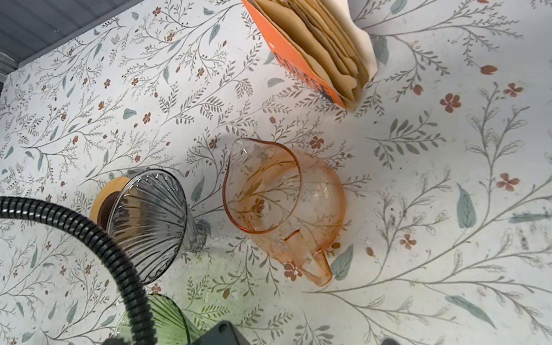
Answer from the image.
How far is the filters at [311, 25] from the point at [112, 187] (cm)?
Just about 32.8 centimeters.
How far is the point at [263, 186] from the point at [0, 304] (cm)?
Just about 50.6 centimeters.
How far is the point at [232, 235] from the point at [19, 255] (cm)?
Just about 42.4 centimeters.
